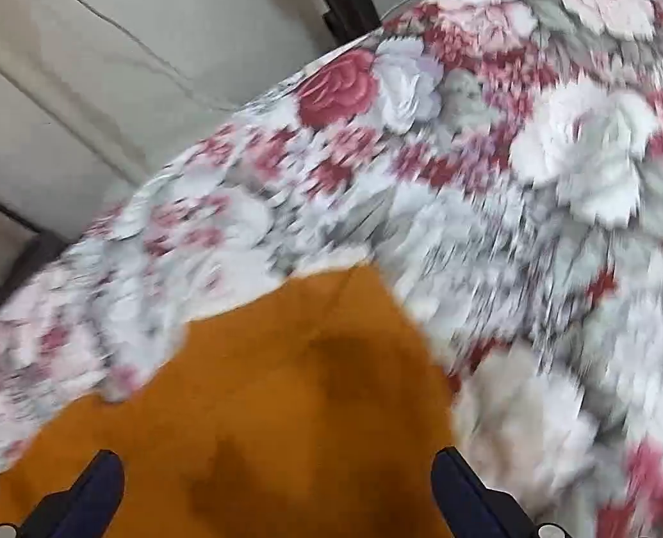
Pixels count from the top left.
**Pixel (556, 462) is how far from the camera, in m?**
~0.114 m

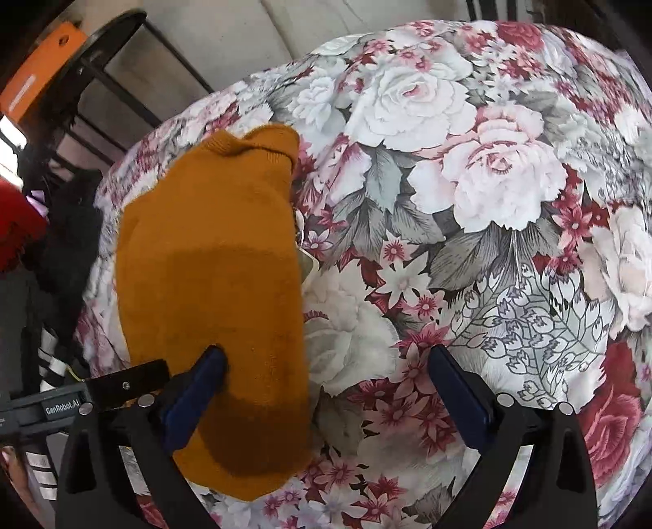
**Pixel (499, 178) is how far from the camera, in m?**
~0.104 m

